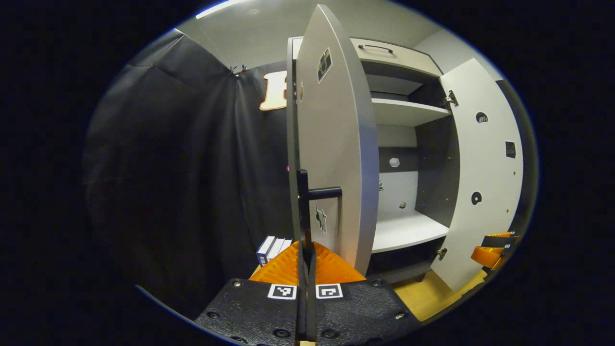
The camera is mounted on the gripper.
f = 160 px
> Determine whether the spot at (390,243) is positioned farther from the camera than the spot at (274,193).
no
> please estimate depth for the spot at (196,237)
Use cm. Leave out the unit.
41.0
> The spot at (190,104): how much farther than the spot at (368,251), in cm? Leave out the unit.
28.7
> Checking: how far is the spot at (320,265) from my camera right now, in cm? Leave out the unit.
9.2
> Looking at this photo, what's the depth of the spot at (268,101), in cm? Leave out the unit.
69.4
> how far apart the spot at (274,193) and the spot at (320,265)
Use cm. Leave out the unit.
68.7
